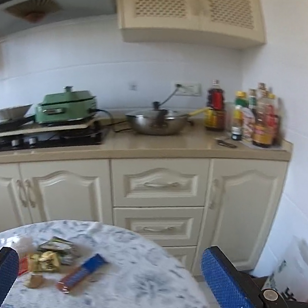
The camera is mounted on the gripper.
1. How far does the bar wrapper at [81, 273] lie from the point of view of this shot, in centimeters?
Roughly 33.1cm
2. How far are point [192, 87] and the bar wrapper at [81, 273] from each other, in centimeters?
Roughly 121.8cm
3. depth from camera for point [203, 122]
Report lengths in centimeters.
Roughly 134.4cm
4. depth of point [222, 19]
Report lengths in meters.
Roughly 0.928m
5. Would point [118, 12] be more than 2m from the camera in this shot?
No
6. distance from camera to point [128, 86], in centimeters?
Roughly 128.5cm
